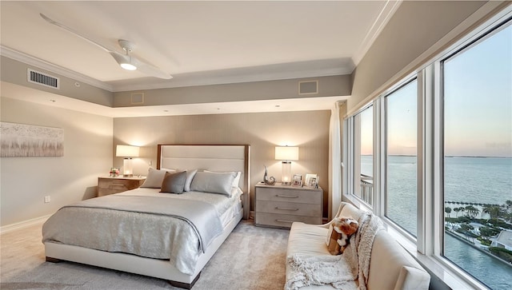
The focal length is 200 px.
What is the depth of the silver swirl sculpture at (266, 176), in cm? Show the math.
Edge pixels: (264, 166), (275, 181)
True span ~ 36.2 cm
Span in pixels = sqrt((275 - 264)**2 + (181 - 166)**2) = 19 px
Depth = focal length * true span / span in pixels = 200 * 36.2 / 19 = 381.1 cm
